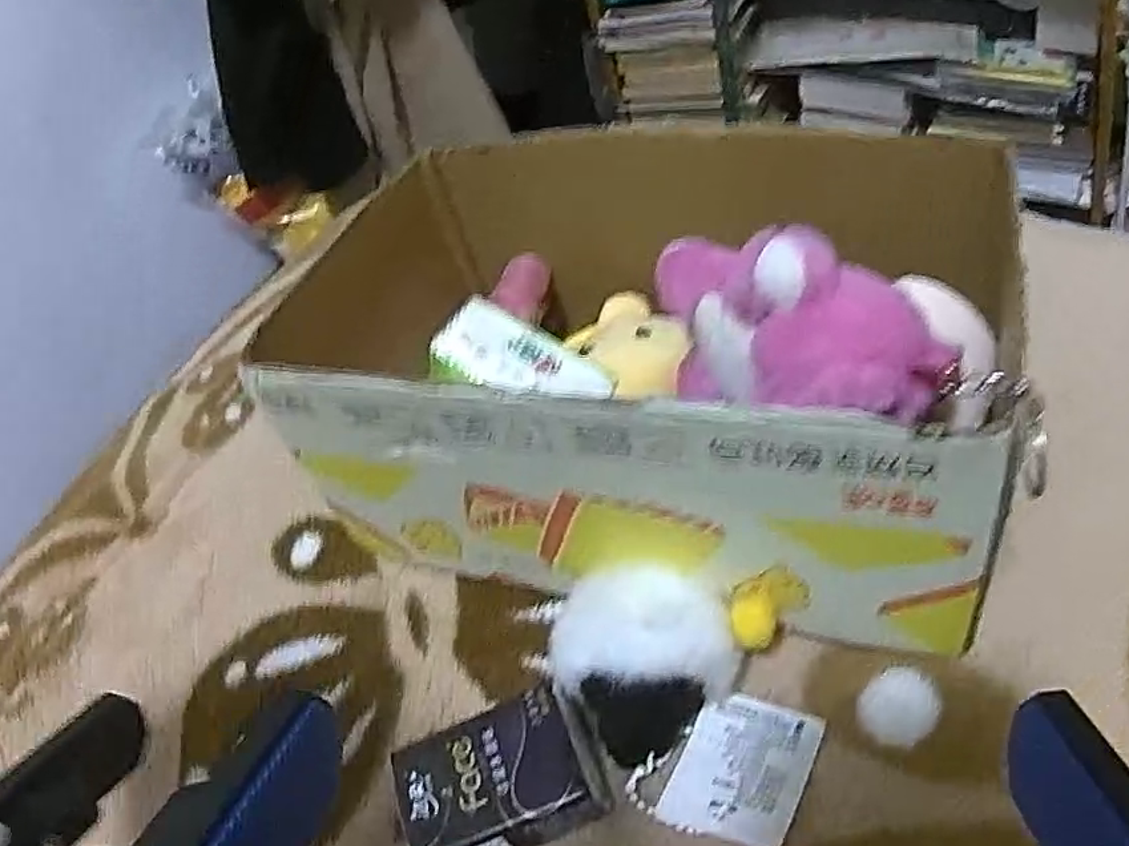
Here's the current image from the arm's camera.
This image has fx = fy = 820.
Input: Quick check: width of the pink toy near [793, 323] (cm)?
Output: roughly 4.4 centimetres
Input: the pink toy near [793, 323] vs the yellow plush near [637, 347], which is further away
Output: the yellow plush
